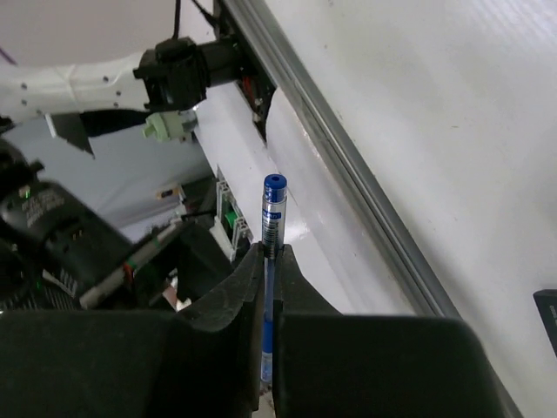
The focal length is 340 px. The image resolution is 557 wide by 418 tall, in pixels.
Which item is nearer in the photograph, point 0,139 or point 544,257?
point 544,257

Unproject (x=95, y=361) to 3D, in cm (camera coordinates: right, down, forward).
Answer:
(-1.8, 1.4, 3.1)

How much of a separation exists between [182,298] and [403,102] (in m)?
0.24

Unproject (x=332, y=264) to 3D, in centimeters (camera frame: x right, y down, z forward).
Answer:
(6.7, 8.5, 50.3)

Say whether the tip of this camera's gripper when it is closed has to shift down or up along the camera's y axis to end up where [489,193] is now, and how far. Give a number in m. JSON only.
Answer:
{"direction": "up", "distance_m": 0.028}

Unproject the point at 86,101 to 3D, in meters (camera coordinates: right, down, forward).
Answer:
(-0.265, -0.140, 0.450)

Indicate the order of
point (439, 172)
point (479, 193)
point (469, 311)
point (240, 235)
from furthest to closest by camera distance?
1. point (240, 235)
2. point (469, 311)
3. point (439, 172)
4. point (479, 193)

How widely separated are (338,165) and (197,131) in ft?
2.50

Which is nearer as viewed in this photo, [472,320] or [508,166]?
[508,166]

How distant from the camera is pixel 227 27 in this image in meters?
0.52

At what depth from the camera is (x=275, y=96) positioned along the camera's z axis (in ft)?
1.51

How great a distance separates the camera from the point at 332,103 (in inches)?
14.23

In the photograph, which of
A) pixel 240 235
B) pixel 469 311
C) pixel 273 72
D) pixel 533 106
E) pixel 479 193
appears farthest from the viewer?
pixel 240 235

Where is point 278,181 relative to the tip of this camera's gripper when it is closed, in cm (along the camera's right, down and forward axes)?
(0.3, -2.8, -2.6)

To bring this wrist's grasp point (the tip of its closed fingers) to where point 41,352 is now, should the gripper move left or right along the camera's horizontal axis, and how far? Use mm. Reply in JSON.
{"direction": "left", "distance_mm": 17}

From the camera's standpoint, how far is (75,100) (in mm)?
446

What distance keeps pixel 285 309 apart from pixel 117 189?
3.04 meters

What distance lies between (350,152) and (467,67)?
165 millimetres

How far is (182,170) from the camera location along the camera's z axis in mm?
2926

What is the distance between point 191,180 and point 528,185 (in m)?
2.92

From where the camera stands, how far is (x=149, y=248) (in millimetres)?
234

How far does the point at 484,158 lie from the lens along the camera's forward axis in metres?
0.23

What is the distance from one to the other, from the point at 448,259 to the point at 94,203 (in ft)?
9.78

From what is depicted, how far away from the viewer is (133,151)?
9.167 feet

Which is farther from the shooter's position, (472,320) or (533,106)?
(472,320)

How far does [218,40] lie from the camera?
49.4 cm

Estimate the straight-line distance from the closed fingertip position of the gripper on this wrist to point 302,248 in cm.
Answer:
45.7
